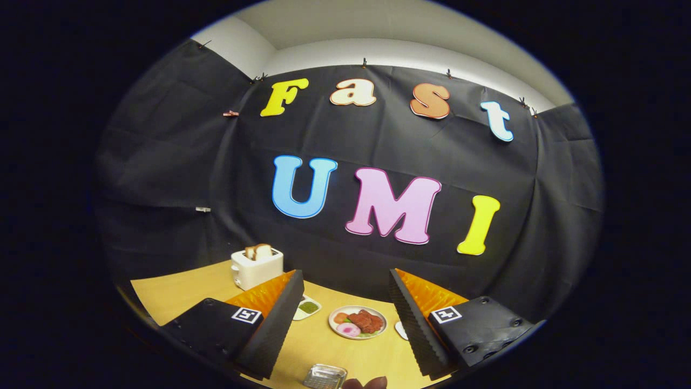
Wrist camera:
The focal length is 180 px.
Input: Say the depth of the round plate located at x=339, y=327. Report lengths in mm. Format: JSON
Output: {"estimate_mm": 439}
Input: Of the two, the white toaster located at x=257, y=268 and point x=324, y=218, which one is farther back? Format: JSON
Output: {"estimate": "point x=324, y=218"}
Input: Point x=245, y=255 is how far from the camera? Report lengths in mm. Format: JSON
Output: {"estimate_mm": 604}
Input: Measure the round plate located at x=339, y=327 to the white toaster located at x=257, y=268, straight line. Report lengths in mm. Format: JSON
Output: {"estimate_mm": 388}
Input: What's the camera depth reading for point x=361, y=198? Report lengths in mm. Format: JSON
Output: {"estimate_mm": 766}
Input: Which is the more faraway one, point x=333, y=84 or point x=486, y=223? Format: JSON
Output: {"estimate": "point x=333, y=84"}
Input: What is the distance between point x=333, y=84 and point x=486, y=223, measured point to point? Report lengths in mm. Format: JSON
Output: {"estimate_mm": 1157}
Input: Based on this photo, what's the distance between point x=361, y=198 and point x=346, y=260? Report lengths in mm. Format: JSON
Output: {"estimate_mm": 342}
